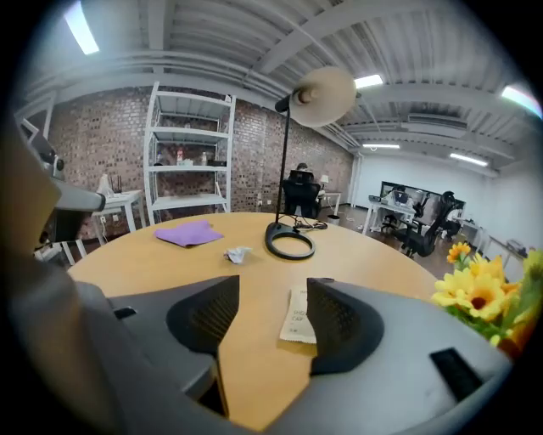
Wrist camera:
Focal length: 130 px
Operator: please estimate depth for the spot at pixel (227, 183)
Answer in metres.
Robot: 1.58 m
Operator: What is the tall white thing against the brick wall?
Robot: A metal shelving unit
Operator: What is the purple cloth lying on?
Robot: The purple cloth is on the round wooden table.
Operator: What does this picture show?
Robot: A wide-angle view past a gripper's two black fingers shows a round wooden table with a lamp, a purple cloth and bits of paper, yellow flowers at the right, and an office-like room with shelves, desks and chairs behind.
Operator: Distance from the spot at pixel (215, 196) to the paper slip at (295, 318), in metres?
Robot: 1.88 m
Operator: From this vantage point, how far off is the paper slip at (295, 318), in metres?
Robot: 0.14 m
